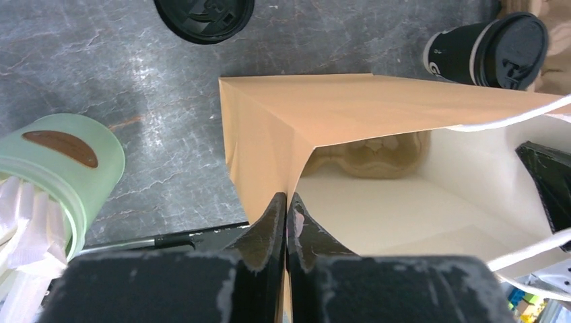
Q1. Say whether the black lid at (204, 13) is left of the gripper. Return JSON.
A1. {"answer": true}

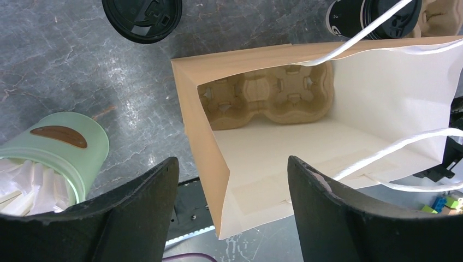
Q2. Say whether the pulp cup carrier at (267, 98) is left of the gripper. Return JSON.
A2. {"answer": false}

